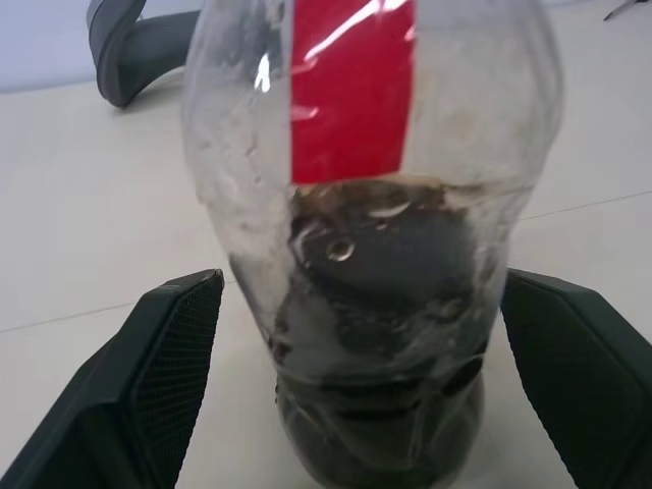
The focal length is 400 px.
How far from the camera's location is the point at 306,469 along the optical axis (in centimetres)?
9.3

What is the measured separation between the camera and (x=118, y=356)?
62 millimetres

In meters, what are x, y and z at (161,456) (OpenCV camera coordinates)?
(-0.027, 0.034, 0.064)

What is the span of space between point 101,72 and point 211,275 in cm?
31.2

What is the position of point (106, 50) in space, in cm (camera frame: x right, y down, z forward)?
(-17.4, -15.5, 31.3)

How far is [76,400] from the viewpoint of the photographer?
5.6cm

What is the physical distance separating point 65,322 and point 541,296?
186 mm

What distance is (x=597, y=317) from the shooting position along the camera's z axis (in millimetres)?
68

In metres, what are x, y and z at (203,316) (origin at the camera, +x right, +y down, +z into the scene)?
(-0.027, 0.015, 0.087)

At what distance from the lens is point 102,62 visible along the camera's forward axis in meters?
0.319

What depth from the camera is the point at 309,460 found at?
0.092 metres

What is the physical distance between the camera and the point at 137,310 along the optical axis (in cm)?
7.2

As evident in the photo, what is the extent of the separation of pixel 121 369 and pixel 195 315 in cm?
2.3

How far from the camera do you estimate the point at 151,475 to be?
6.2 cm

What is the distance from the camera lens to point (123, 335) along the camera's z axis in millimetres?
66

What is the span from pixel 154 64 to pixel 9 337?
0.832ft
